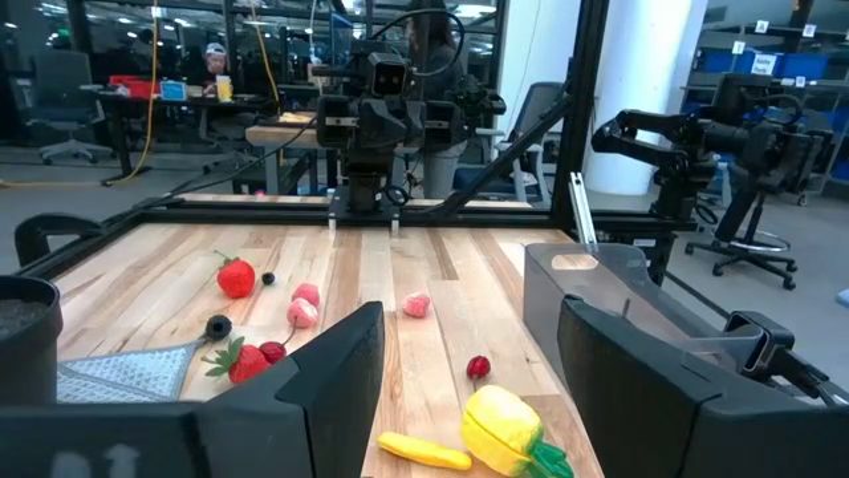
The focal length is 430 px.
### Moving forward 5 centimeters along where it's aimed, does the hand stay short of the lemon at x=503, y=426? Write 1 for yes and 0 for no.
1

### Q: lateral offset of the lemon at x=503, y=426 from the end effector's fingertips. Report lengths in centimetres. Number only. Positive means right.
3.7

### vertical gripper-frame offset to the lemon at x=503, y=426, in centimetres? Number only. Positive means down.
15.0

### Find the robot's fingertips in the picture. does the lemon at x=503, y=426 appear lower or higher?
lower

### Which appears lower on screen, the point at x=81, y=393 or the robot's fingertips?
the point at x=81, y=393

